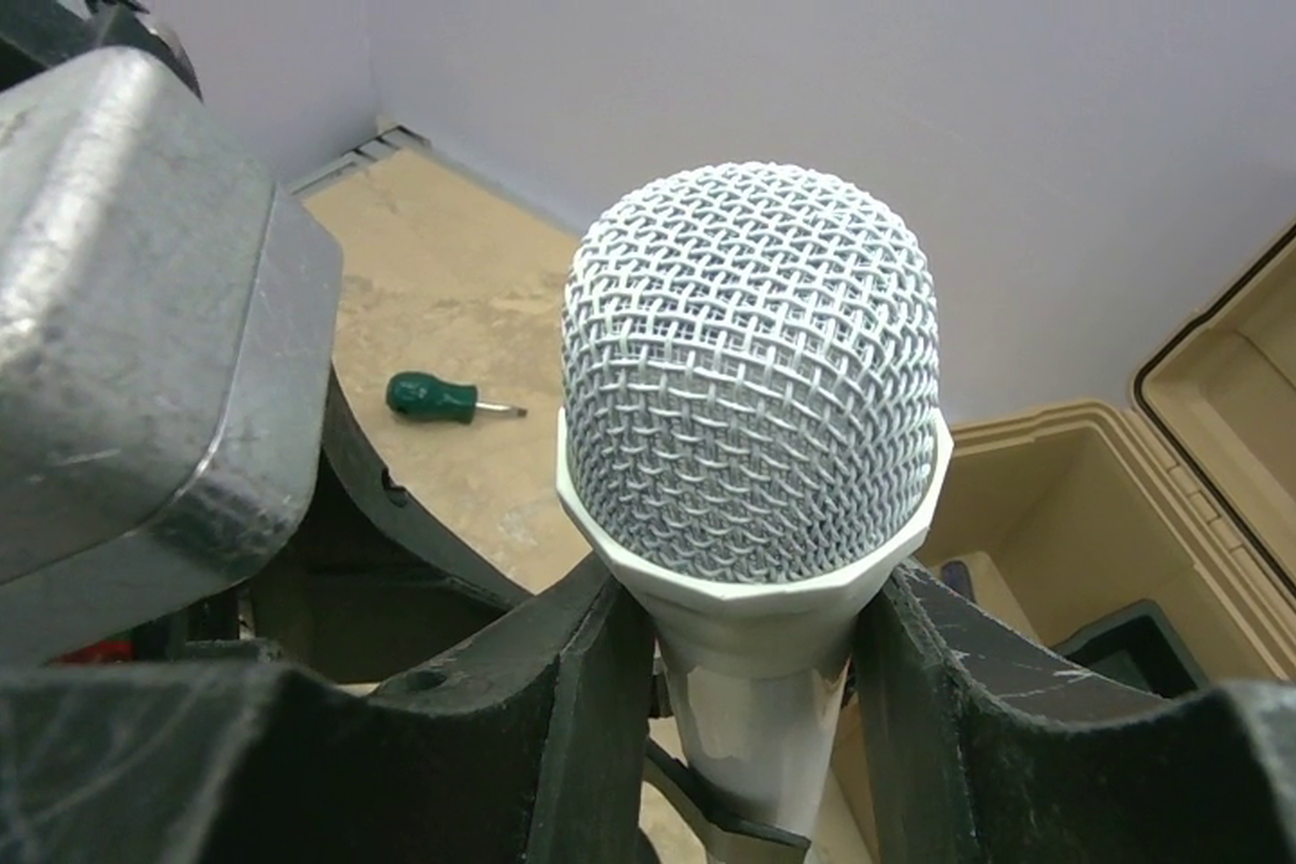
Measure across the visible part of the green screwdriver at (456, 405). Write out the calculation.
True span ~ 8.2 cm
Endpoints: (387, 388), (502, 417)
Apparent span = sqrt((502 - 387)**2 + (417 - 388)**2) = 119 px
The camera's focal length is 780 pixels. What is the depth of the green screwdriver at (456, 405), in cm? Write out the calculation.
Distance from the camera = focal length * true span / apparent span = 780 * 8.2 / 119 = 53.7 cm
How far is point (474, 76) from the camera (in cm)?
70.8
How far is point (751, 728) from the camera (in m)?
0.127
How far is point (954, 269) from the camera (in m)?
0.616
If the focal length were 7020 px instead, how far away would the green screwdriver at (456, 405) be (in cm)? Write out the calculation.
Distance from the camera = focal length * true span / apparent span = 7020 * 8.2 / 119 = 483.7 cm
